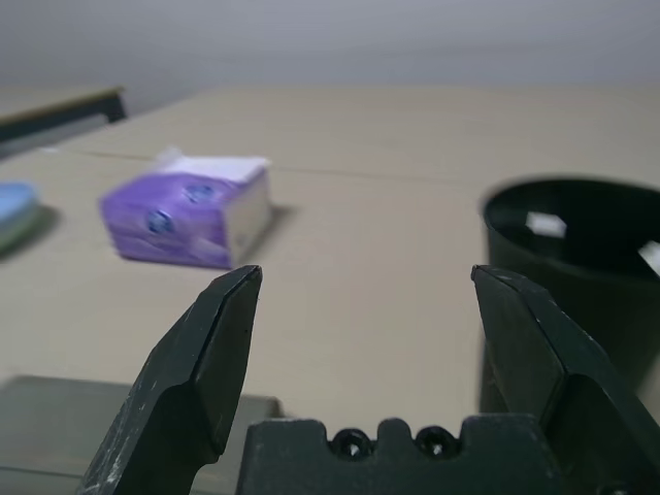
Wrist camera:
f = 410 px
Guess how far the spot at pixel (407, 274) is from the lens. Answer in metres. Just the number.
0.321
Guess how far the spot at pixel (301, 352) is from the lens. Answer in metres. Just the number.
0.258
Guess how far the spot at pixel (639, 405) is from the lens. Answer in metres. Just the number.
0.069
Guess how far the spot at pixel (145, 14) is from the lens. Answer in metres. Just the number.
1.490
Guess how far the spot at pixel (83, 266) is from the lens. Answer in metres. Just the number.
0.371
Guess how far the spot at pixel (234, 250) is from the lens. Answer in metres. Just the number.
0.346
